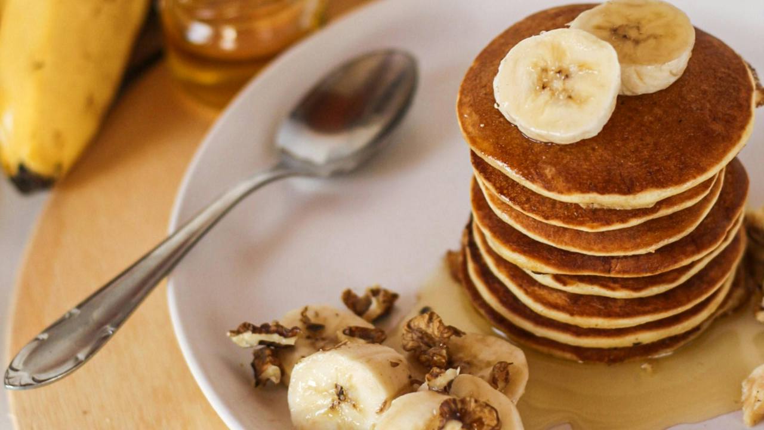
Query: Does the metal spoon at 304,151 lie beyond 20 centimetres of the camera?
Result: yes
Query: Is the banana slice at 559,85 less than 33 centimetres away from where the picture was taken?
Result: yes
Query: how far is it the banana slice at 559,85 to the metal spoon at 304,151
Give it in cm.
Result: 10.9 centimetres
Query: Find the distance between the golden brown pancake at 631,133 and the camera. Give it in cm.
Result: 27.0 centimetres
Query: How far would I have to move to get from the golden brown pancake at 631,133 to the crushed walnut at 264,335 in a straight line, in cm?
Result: 10.0 centimetres
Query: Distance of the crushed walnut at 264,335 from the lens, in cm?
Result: 29.0 centimetres
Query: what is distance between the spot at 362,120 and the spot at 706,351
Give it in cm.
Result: 12.7 centimetres
